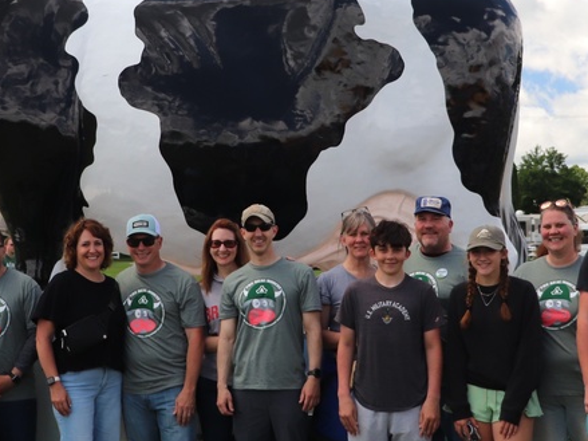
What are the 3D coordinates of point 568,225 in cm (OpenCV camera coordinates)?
(117, 2, 446)

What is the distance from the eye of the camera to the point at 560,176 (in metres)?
75.3

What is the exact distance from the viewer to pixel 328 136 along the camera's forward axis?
17.2 ft

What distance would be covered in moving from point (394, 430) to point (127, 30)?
2514 mm

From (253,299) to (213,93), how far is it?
1275 mm

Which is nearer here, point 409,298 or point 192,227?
point 409,298

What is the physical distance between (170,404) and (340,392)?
0.80m

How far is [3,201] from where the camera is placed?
5.30 metres

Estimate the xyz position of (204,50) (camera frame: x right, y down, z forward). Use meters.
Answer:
(-0.47, -0.89, 5.30)

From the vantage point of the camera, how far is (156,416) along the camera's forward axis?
4680 millimetres

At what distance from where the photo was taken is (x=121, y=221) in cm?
534

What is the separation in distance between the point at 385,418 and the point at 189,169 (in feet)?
5.51

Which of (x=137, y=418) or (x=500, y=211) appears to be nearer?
(x=137, y=418)

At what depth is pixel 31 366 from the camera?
470 cm

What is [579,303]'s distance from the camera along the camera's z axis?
13.5ft

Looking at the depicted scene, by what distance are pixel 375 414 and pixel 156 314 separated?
3.58 ft

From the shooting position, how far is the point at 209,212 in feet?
17.5

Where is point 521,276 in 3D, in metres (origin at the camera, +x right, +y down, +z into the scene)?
(1.00, 0.25, 4.59)

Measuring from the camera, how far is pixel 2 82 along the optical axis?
5203mm

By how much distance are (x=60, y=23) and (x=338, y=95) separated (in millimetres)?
1531
